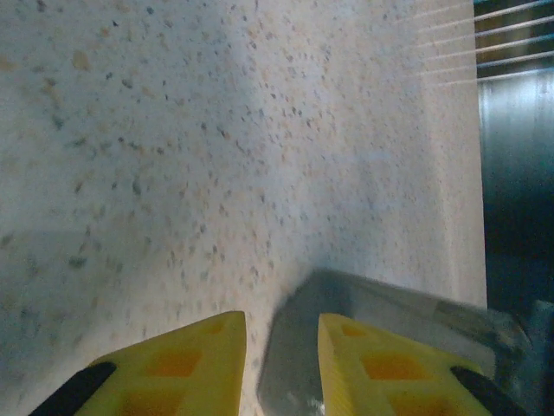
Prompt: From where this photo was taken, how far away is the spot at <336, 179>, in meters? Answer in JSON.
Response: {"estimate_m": 0.188}

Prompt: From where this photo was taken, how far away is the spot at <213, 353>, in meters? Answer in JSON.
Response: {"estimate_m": 0.067}

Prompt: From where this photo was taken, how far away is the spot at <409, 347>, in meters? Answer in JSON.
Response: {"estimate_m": 0.070}

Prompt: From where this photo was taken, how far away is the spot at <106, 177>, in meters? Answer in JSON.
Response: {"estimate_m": 0.094}

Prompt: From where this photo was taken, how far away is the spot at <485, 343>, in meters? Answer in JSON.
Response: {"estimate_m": 0.111}

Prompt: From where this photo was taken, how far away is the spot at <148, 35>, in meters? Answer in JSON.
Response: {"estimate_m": 0.100}

